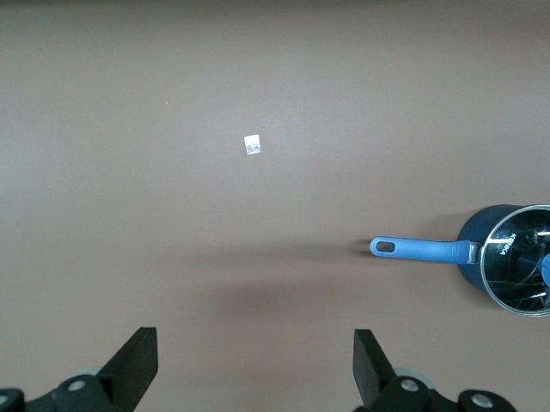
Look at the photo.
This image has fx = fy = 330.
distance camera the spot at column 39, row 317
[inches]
Around 23.2 in.
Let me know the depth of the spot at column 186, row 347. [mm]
The camera is 594 mm from the spot at column 186, row 347.
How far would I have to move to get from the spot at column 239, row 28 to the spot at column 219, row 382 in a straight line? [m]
approx 0.614 m
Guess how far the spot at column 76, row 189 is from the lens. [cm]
Around 56.7 cm.
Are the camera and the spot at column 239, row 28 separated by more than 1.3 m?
no
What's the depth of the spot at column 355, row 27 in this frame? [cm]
Around 54.1 cm.
